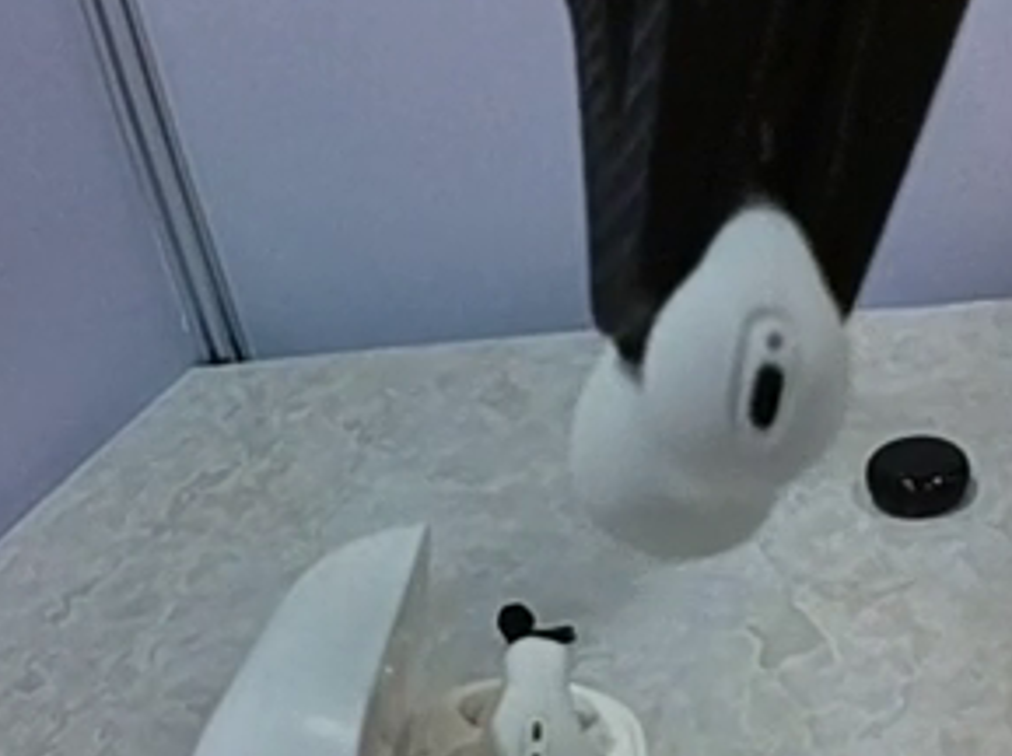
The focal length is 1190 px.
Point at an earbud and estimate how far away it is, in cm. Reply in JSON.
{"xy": [688, 442], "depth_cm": 6.8}
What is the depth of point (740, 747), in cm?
42.0
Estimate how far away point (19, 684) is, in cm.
56.7
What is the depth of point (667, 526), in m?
0.074
